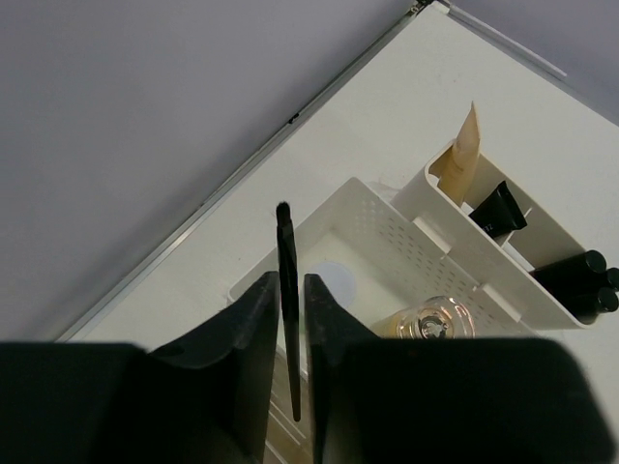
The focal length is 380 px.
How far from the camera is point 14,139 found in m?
0.186

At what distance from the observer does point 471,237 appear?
216 millimetres

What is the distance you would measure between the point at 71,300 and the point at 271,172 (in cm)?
20.7

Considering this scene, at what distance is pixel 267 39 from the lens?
0.299 metres

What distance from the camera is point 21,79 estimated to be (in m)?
0.170

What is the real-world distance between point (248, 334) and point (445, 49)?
1.538 ft

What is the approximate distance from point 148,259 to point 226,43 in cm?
19.4

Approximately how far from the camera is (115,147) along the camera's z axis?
244mm

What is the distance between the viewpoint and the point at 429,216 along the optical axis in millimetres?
229

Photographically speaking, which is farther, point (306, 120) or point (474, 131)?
point (306, 120)

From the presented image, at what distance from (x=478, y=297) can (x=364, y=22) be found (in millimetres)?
336

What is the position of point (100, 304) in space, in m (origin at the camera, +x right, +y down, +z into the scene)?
(-0.176, 0.057, 0.321)

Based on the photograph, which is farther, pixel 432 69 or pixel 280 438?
pixel 432 69

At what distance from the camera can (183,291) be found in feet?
1.059

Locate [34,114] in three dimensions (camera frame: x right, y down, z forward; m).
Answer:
(-0.135, -0.061, 0.185)

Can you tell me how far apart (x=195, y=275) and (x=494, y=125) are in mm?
351

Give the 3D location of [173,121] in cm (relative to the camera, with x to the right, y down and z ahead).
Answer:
(-9.6, -8.5, 27.3)

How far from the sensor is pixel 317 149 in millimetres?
382

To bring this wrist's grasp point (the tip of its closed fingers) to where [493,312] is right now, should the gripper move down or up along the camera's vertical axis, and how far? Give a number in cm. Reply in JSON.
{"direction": "down", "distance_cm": 3.1}

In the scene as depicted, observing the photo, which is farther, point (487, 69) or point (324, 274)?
point (487, 69)

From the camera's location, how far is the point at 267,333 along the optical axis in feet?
0.371

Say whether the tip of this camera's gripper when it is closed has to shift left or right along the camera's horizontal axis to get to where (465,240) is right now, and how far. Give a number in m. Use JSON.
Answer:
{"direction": "right", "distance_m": 0.099}

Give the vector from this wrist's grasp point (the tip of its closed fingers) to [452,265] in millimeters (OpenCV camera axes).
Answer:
(99, 1, 92)

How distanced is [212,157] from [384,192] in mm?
167

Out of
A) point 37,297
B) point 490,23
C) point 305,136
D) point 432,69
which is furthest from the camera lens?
point 490,23

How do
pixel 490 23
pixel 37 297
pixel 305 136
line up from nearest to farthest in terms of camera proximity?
pixel 37 297
pixel 305 136
pixel 490 23

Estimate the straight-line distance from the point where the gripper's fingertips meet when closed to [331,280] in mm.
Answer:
67
